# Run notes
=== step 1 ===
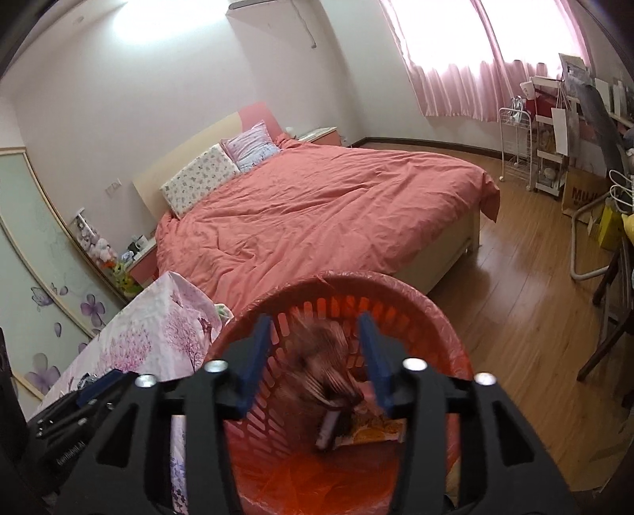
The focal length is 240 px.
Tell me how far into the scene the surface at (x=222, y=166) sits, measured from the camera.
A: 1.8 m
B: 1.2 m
A
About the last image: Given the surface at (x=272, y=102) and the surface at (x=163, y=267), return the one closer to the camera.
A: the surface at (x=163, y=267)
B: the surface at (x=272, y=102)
A
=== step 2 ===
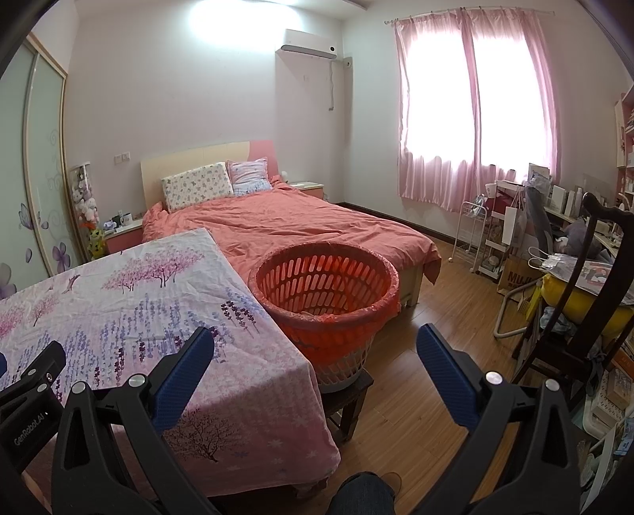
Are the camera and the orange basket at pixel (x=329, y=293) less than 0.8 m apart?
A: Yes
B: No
A
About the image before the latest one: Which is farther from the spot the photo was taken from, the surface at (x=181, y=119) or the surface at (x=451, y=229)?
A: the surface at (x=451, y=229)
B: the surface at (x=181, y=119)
B
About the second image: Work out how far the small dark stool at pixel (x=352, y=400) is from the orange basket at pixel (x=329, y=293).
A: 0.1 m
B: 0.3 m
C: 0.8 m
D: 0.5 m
B
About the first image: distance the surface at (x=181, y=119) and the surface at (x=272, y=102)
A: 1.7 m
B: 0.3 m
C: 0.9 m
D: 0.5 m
C
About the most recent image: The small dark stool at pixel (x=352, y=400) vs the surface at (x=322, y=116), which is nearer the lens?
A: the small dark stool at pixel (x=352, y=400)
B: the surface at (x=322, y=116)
A
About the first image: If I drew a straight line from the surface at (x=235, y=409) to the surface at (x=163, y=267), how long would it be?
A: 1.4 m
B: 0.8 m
A
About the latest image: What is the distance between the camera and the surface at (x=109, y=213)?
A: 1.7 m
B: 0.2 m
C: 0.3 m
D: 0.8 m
A
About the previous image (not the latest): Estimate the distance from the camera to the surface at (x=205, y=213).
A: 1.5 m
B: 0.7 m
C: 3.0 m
A
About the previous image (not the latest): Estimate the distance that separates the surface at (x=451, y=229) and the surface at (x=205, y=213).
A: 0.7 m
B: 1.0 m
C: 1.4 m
C
